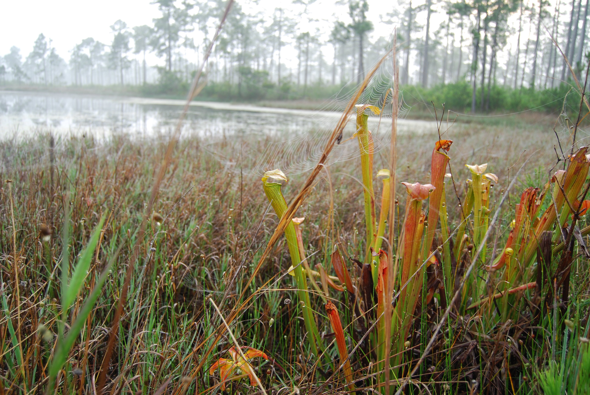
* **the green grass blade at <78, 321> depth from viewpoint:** 0.636 m.
